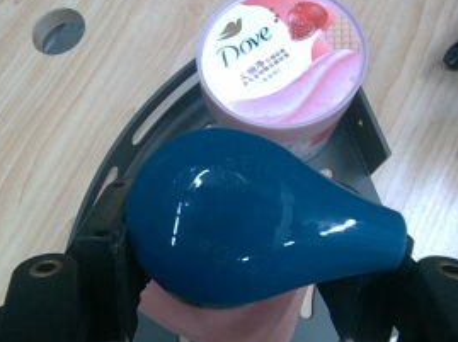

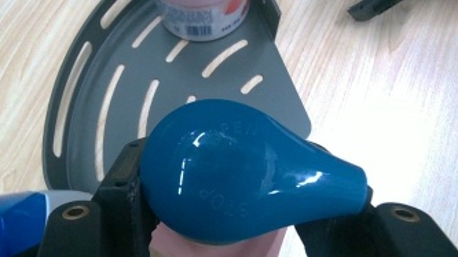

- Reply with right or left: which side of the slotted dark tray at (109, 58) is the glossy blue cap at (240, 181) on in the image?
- Right.
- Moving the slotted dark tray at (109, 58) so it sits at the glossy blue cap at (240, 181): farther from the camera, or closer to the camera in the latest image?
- Closer.
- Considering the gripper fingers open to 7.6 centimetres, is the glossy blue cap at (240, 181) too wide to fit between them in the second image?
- Nope.
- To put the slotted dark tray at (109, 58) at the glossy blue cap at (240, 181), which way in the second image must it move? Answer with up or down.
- Down.
